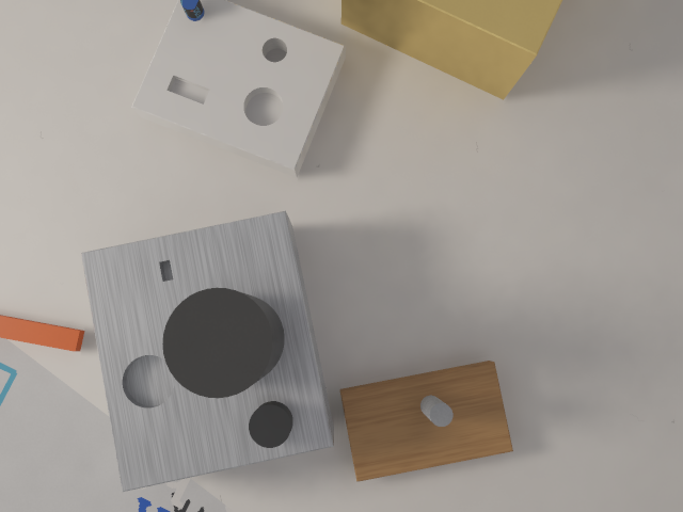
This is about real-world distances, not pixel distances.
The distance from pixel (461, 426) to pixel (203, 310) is 13.1 cm.
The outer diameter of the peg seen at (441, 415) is 0.9 cm.
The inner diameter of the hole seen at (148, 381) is 2.0 cm.
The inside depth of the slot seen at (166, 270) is 0.6 cm.
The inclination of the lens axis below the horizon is 84 deg.
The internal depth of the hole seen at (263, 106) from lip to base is 0.7 cm.
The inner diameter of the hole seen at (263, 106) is 1.7 cm.
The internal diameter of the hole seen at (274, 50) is 1.1 cm.
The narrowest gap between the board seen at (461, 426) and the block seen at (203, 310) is 0.6 cm.
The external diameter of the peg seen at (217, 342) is 3.4 cm.
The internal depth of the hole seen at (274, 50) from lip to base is 1.1 cm.
